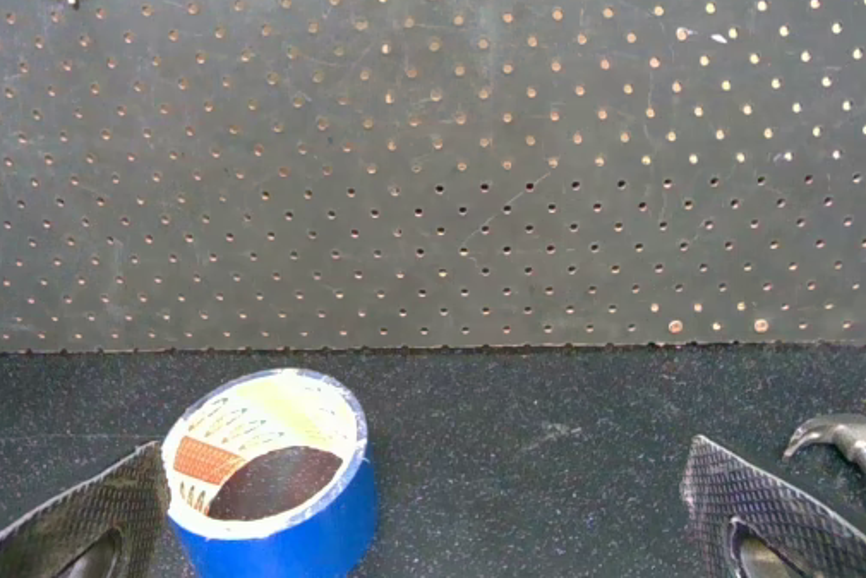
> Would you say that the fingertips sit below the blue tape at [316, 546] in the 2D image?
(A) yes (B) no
B
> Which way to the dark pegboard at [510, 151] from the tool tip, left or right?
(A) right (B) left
A
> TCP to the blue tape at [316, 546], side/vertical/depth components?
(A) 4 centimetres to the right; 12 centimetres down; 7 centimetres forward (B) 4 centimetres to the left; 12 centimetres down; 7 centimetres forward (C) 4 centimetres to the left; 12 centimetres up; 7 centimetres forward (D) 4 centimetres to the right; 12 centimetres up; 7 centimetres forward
B
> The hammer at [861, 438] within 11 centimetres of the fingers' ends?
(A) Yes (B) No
B
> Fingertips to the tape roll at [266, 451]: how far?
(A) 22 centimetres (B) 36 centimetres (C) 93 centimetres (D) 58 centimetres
A
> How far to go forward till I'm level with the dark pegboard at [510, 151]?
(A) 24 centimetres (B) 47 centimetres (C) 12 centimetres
A
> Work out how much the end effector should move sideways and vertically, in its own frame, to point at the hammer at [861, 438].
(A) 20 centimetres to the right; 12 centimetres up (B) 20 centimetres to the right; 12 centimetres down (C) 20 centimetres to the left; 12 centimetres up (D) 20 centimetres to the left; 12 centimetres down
B
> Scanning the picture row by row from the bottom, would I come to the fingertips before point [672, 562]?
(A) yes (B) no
B
